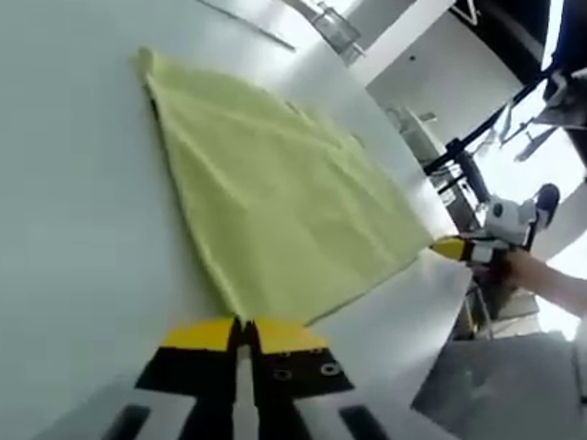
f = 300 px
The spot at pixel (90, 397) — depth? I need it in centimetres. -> 8 cm
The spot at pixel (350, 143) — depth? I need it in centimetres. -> 40 cm
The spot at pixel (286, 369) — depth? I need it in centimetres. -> 8 cm
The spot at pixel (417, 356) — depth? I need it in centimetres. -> 26 cm
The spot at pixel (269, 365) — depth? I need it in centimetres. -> 8 cm
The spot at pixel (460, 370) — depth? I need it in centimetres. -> 28 cm
